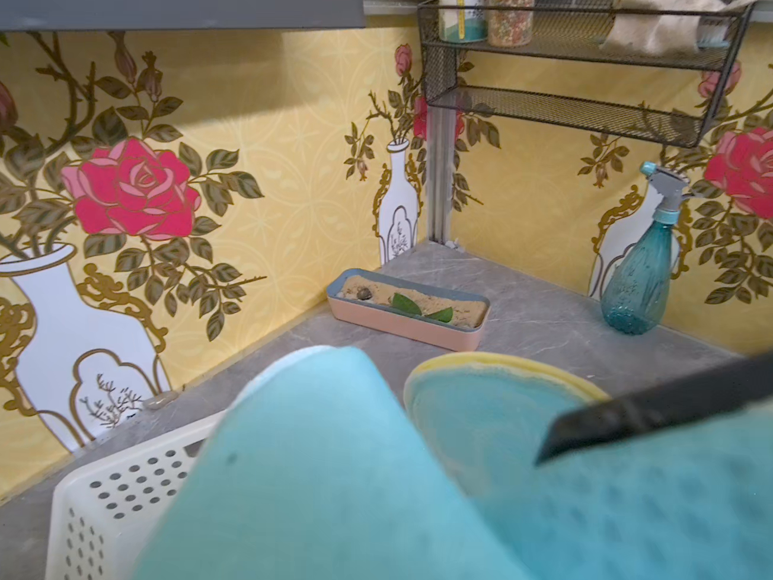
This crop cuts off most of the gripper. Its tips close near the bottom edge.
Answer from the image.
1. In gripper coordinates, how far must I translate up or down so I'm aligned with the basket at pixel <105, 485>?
Down: 18.8 cm.
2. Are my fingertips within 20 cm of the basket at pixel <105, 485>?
No.
